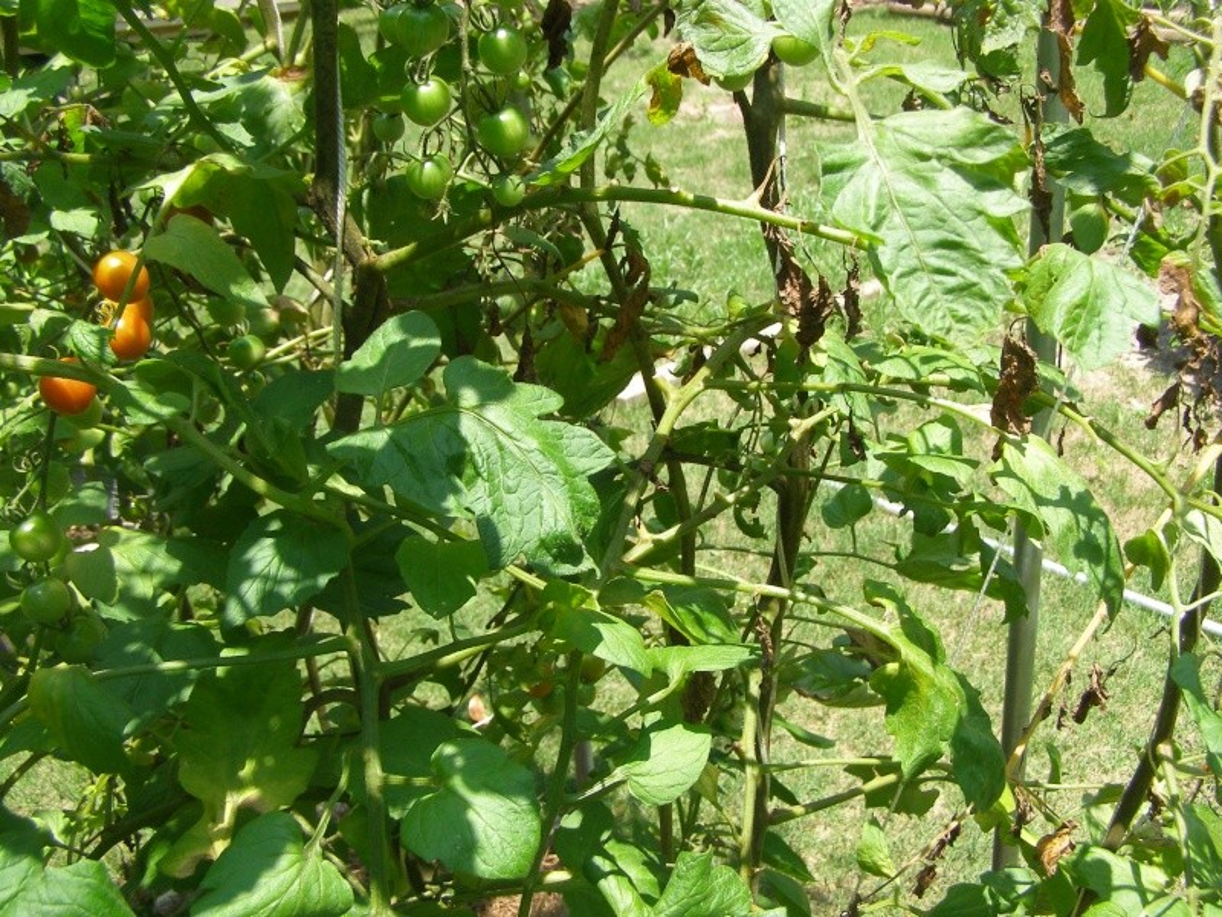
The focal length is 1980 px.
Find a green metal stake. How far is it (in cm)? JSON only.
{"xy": [1042, 425], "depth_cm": 152.1}
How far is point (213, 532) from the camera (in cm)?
131.1
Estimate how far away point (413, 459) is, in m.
1.05
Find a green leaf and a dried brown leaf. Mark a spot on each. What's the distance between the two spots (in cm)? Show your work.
Green leaf: pixel (492, 466), depth ≈ 105.8 cm
Dried brown leaf: pixel (1015, 387), depth ≈ 111.1 cm
Offset across the image ≈ 29.4 cm
Depth offset = 111.1 - 105.8 = 5.3 cm
Total distance = sqrt(offset across the image^2 + depth offset^2) = sqrt(29.4^2 + 5.3^2) = 29.9 cm
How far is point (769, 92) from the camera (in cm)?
130.8
